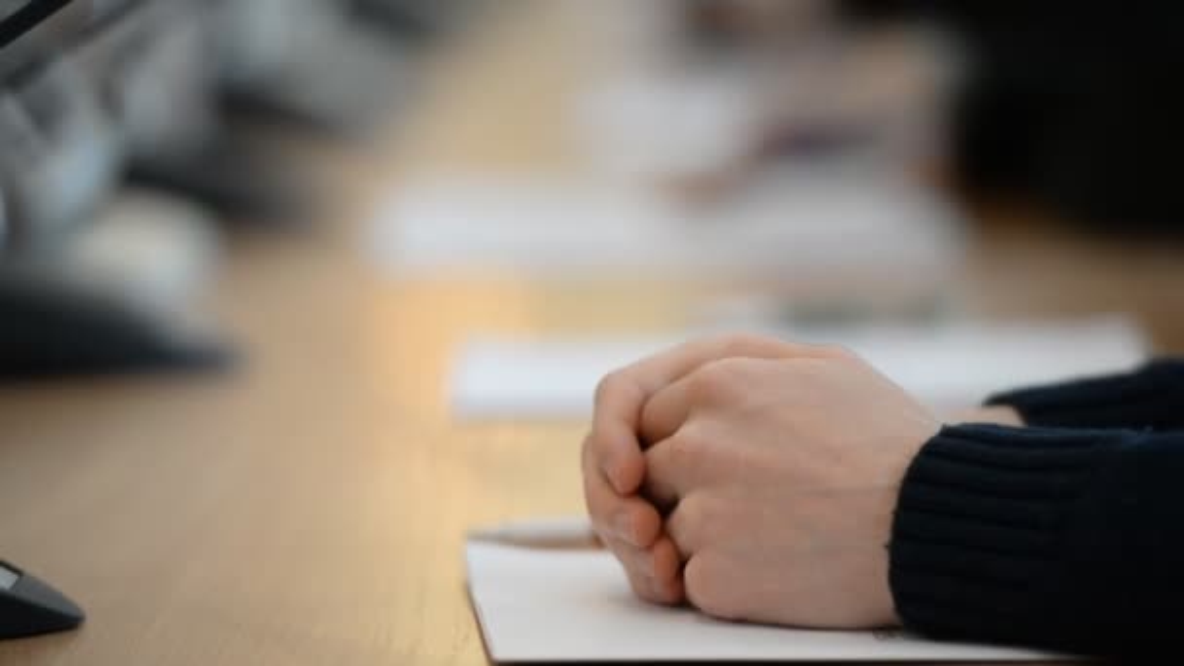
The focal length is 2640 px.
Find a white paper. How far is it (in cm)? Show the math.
Location: (887, 347)
Opposite edges: (448, 388), (1144, 347)
Size in pixels = sqrt((1144 - 448)^2 + (388 - 347)^2) = 697 px
Actual size: about 31.0 cm
Distance from the camera = focal length * actual size / size in pixels = 2640 * 31.0 / 697 = 117.4 cm
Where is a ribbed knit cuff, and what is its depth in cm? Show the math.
Location: (992, 530)
Opposite edges: (933, 635), (1048, 429)
Size in pixels = sqrt((1048 - 933)^2 + (635 - 429)^2) = 236 px
Actual size: about 6.8 cm
Distance from the camera = focal length * actual size / size in pixels = 2640 * 6.8 / 236 = 76.1 cm
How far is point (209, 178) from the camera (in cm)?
156.1
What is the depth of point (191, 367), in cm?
118.0
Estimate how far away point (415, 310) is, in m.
1.329
